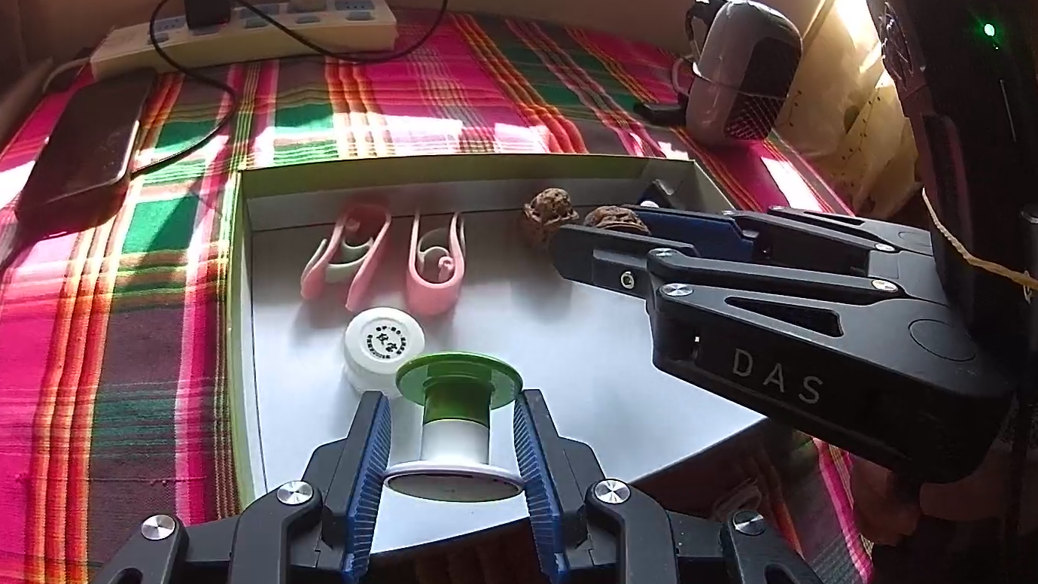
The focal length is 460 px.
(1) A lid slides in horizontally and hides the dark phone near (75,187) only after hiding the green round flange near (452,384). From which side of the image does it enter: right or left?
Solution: right
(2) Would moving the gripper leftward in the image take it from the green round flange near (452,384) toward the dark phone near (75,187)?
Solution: yes
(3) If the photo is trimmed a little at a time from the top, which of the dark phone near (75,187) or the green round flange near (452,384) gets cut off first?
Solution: the dark phone
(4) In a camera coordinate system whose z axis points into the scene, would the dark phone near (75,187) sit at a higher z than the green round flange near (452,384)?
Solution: yes
